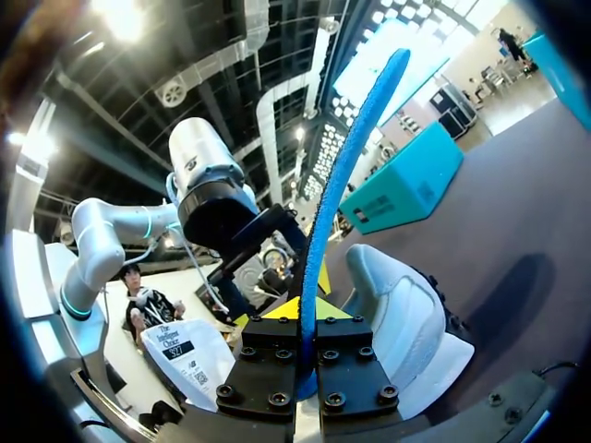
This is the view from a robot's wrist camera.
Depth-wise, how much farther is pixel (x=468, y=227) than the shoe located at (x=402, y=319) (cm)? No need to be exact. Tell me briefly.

Looks like 12 cm.

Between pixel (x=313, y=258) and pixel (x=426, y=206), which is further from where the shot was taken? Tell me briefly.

It would be pixel (x=426, y=206).

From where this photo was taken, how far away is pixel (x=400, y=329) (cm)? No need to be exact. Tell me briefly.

About 9 cm from the camera.

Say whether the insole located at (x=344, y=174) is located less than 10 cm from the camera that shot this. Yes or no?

yes

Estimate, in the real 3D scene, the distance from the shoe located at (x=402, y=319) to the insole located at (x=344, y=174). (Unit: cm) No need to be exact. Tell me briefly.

About 9 cm.

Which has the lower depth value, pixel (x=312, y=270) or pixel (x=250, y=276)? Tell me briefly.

That would be pixel (x=312, y=270).

